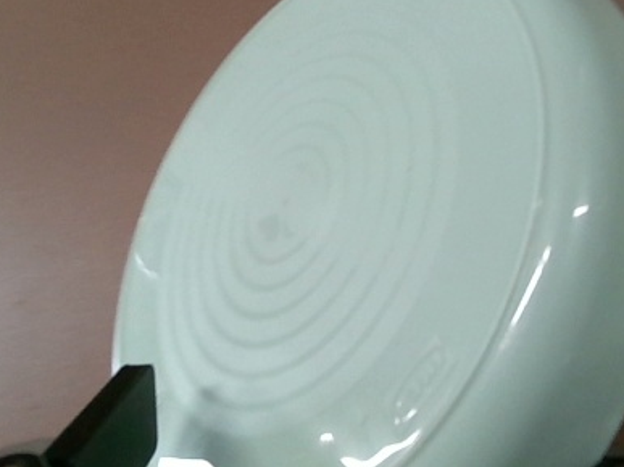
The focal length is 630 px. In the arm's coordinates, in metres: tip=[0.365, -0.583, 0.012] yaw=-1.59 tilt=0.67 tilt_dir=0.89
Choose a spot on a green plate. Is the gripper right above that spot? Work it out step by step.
Green plate: at (392, 219)
Spot straight below the gripper: (341, 381)
Gap right in the picture ≈ 0.034 m
Gap up in the picture ≈ 0.036 m
Picture right, in the arm's axes = (cos(yaw), sin(yaw)) = (cos(-1.59), sin(-1.59)) = (-0.019, -1.000)
Picture up, in the arm's axes = (-sin(yaw), cos(yaw)) = (1.000, -0.019)
Move = gap right × picture right + gap up × picture up = 0.034 × (-0.019, -1.000) + 0.036 × (1.000, -0.019) = (0.035, -0.035) m
Target = tip + move = (0.365, -0.583) + (0.035, -0.035) = (0.400, -0.618) m
Distance to move = √(0.035² + (-0.035)²) = 0.049 m
Lined up (within 0.02 m)? 0.049 ≥ 0.02, so no
